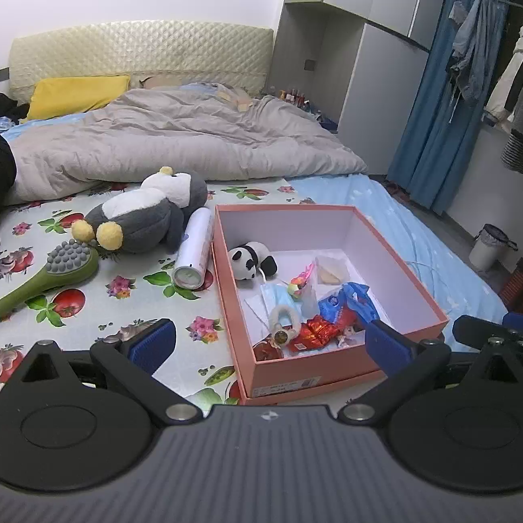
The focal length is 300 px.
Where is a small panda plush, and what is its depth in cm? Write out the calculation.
Pixel: (250, 256)
Endpoints: (248, 242), (256, 274)
Span in the image = sqrt((256 - 248)^2 + (274 - 242)^2) = 33 px
Actual span: about 6.5 cm
Depth = focal length * actual span / span in the image = 300 * 6.5 / 33 = 59.1 cm
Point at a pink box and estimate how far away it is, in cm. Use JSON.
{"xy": [293, 231], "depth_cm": 64.2}
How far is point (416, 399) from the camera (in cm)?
6.0
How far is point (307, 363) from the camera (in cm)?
33.3
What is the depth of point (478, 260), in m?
1.813
